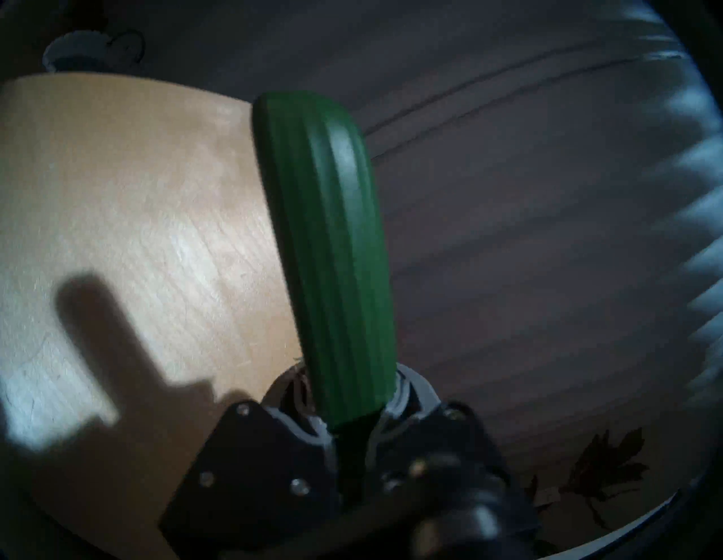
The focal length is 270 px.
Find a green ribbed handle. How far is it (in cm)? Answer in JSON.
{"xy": [315, 166], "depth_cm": 6.1}
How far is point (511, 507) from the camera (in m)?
0.05
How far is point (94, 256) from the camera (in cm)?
11.5
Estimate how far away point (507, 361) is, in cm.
111.7
